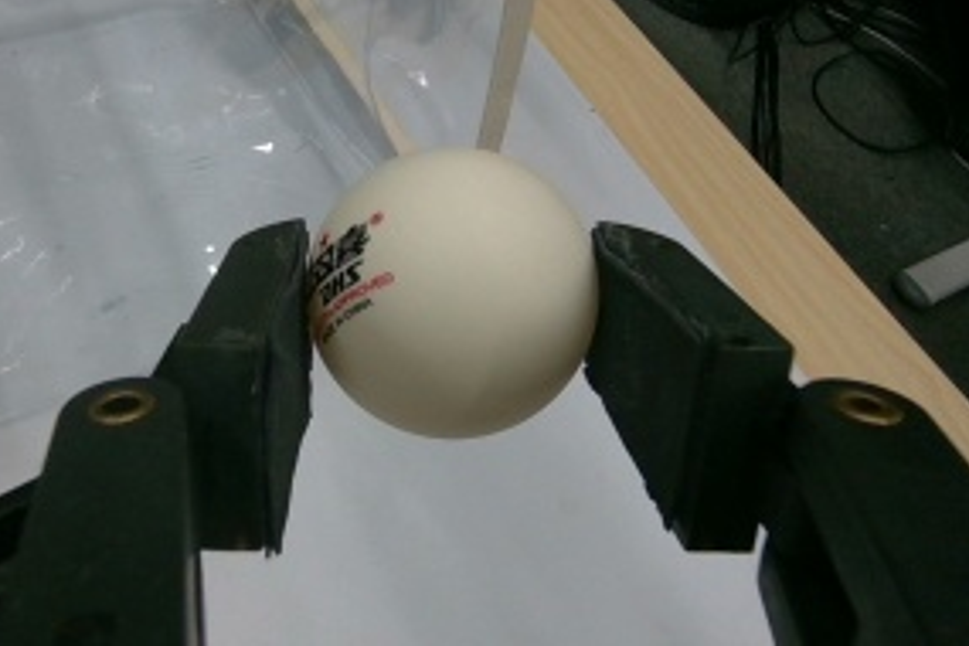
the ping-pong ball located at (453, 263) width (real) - 3.4 cm.
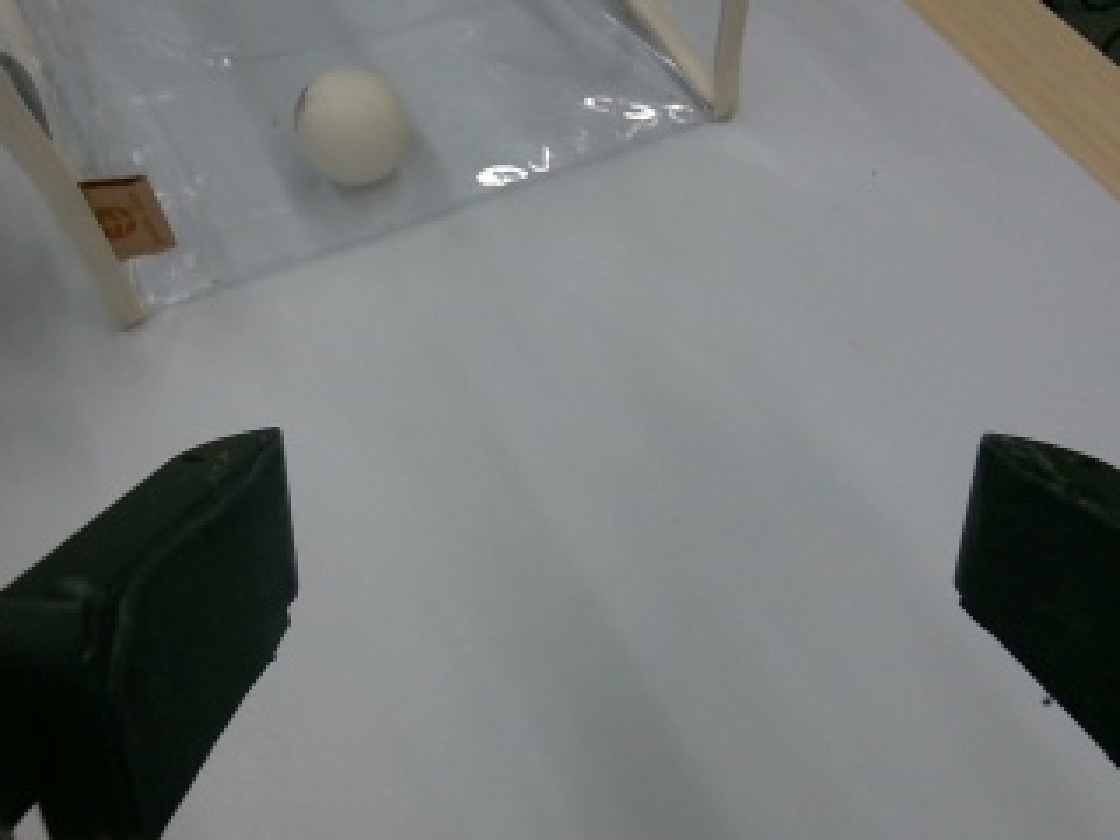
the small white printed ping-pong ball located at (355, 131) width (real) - 4.0 cm.
